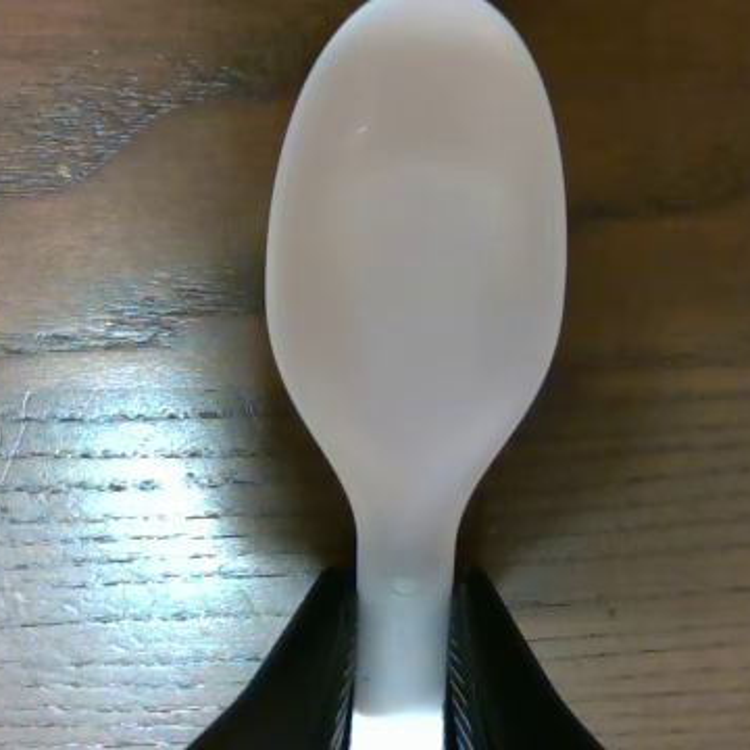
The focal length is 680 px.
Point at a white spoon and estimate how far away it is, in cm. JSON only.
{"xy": [415, 313], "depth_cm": 7.6}
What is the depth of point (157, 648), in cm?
10.1
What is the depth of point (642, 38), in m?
0.073
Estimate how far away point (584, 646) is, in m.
0.101
